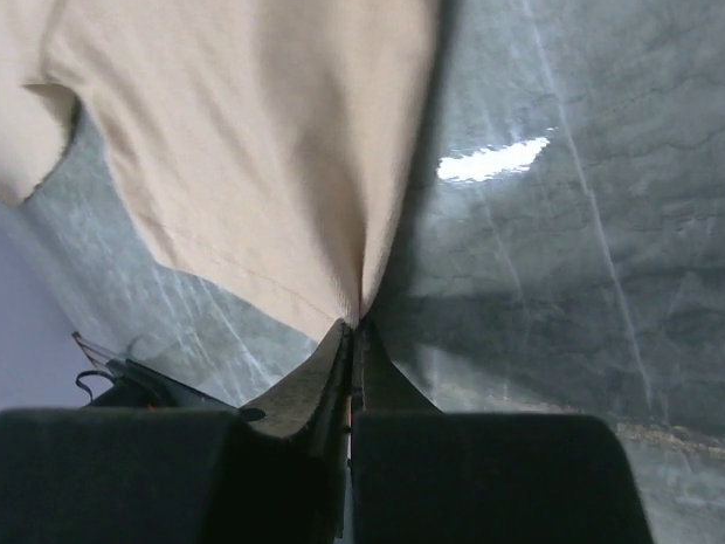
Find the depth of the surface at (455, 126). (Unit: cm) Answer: 9.9
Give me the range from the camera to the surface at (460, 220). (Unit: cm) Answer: 11.1
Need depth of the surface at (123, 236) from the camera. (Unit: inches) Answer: 11.7
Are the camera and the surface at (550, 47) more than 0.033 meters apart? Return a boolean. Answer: True
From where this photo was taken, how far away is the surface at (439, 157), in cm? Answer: 10.6
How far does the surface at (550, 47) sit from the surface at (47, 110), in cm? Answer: 27.3
